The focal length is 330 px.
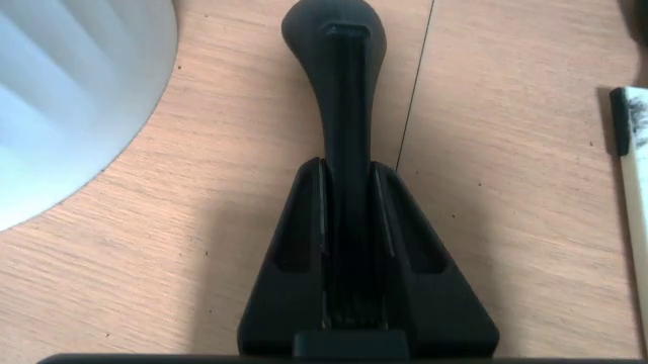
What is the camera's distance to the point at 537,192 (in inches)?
5.53

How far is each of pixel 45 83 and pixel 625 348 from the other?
8.28 inches

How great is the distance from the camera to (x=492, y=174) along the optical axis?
0.473 ft

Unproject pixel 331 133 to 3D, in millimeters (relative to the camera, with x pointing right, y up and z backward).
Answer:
(3, 17, -122)

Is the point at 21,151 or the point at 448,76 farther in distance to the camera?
the point at 448,76

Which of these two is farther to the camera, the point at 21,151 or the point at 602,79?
the point at 602,79

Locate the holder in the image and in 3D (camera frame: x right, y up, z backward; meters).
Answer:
(61, 91), at (-0.083, 0.028, -0.104)

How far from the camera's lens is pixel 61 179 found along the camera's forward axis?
12.0 centimetres

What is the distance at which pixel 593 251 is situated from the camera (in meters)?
0.130

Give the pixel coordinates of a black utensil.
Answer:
(334, 61)

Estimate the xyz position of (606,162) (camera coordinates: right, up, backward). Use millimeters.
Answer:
(125, 8, -144)

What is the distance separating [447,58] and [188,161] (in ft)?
0.450

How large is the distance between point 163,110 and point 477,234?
144 mm

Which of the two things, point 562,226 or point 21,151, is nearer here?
point 21,151

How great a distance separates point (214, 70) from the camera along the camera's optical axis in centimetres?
15.7

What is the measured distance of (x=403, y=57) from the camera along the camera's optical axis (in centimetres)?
16.8

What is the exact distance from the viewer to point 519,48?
6.72 inches

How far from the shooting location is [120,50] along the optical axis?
4.71 inches

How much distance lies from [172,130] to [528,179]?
157 millimetres
